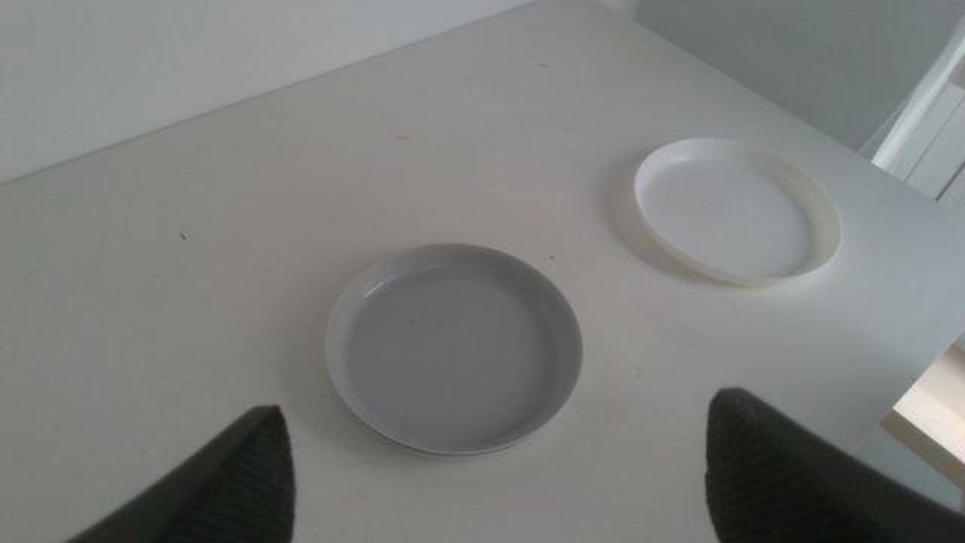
Where along the depth axis is the grey bowl at <451, 347>, counting from the camera? Use a full sentence. The distance between the camera and the grey bowl at <451, 347> comes out to 50.0cm.
how far sideways is the grey bowl at <451, 347> from the tool tip
Answer in a sentence. Laterally, the grey bowl at <451, 347> lies away from the gripper tips by 2.6cm to the left.
